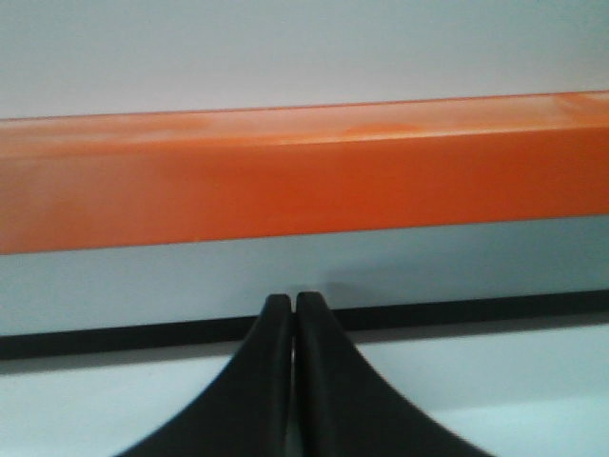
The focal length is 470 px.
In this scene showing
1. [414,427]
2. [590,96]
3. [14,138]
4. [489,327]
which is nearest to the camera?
[414,427]

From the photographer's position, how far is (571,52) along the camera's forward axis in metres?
0.122

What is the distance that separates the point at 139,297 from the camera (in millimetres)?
140

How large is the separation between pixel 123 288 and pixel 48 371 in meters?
0.033

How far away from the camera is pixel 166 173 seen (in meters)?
0.102

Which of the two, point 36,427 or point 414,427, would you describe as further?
point 36,427

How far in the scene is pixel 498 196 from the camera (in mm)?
113

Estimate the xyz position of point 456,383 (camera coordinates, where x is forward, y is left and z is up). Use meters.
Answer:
(0.134, -0.047, -0.050)

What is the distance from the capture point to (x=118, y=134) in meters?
0.105

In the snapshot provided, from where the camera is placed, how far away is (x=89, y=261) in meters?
0.134

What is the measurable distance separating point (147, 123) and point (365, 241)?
66 millimetres

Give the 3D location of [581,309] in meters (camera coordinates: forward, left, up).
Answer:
(0.154, -0.095, -0.033)

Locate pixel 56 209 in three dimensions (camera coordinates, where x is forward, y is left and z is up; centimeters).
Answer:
(10.2, 5.1, 0.0)

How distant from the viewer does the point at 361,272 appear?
14.1 cm

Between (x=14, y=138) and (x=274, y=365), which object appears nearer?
(x=274, y=365)

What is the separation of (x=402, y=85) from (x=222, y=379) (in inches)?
3.33

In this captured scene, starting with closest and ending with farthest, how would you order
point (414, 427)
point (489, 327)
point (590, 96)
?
point (414, 427)
point (590, 96)
point (489, 327)

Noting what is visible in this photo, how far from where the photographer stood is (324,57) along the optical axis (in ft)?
0.381

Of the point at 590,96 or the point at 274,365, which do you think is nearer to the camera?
the point at 274,365

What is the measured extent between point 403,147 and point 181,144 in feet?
0.163

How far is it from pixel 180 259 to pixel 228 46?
6.0cm

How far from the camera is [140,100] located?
0.384ft

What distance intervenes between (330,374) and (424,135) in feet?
0.187
